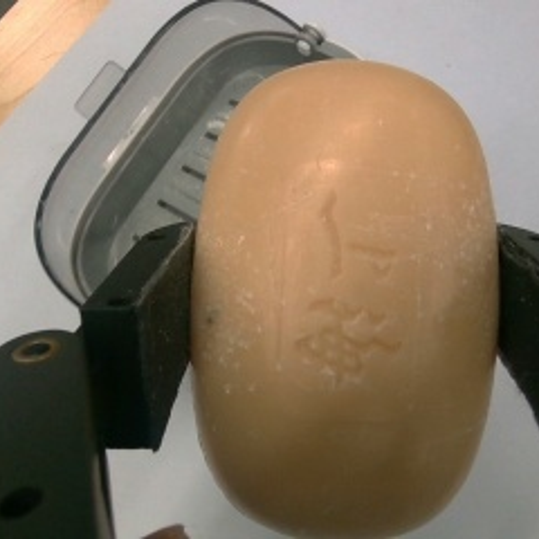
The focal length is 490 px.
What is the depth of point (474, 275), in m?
0.089
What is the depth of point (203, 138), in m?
0.188
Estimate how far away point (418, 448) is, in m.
0.083
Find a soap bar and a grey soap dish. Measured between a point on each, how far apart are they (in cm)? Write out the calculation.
Soap bar: at (344, 279), depth ~ 8.1 cm
Grey soap dish: at (126, 183), depth ~ 18.1 cm
Difference in the image plane ~ 8.1 cm
Depth difference = 18.1 - 8.1 = 10.0 cm
Straight-line distance = sqrt(difference in the image plane**2 + depth difference**2) = sqrt(8.1**2 + 10.0**2) = 12.9 cm
